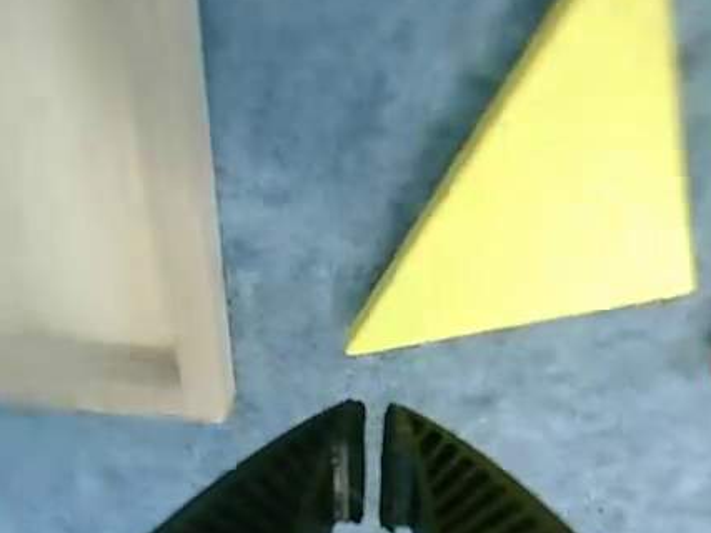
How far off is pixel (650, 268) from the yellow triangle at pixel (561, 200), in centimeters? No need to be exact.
~2 cm.
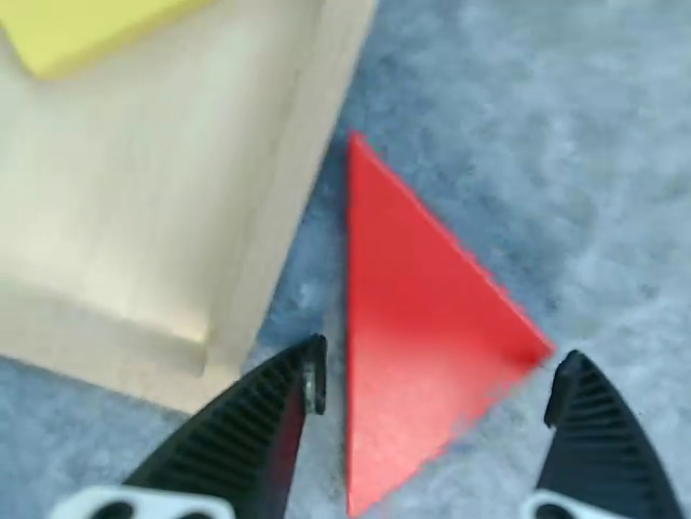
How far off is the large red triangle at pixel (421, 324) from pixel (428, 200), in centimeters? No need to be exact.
~3 cm.
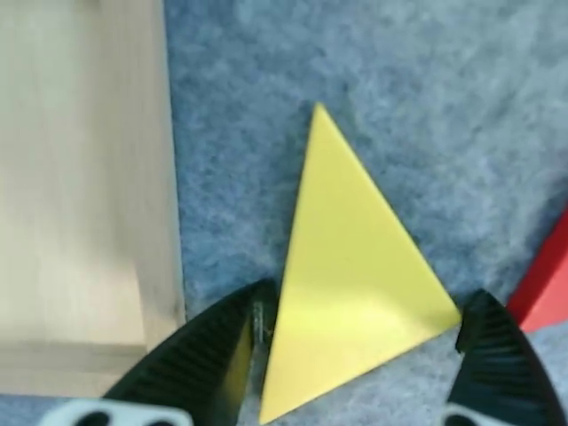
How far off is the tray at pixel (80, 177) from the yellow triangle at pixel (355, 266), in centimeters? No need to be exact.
~7 cm.
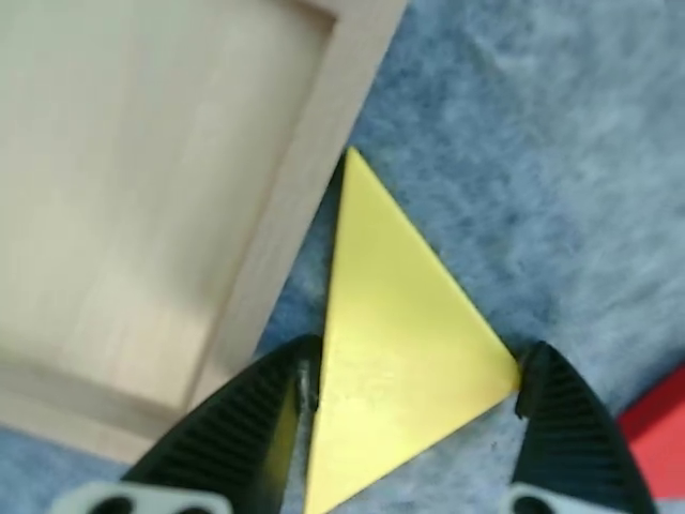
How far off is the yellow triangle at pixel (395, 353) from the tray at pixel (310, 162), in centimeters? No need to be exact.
~5 cm.
